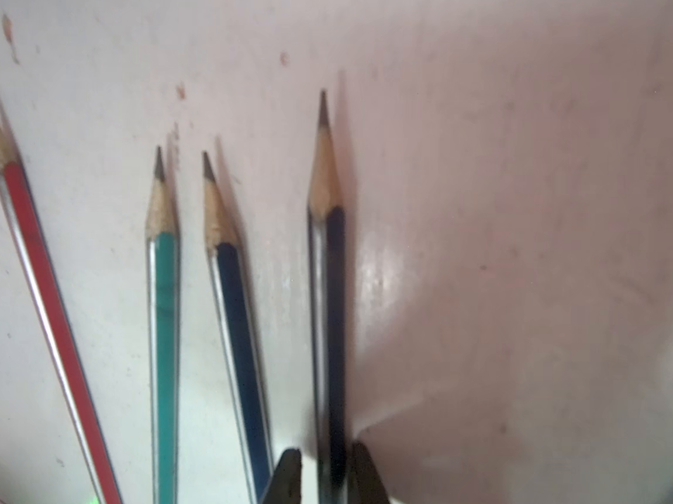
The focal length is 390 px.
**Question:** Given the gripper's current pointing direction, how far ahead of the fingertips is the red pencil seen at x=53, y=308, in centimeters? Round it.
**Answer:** 5 centimeters

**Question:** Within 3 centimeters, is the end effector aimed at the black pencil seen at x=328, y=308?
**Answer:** no

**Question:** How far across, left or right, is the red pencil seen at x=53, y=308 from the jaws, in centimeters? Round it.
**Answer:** 9 centimeters left

